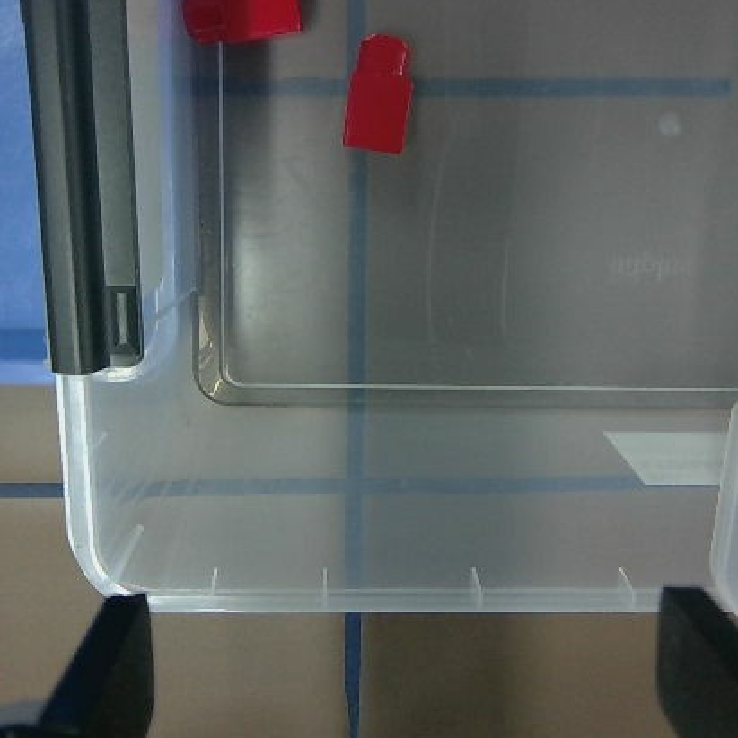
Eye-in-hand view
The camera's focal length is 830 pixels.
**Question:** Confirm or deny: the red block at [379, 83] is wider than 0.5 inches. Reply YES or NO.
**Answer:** YES.

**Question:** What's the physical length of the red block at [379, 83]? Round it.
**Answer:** ~2 inches.

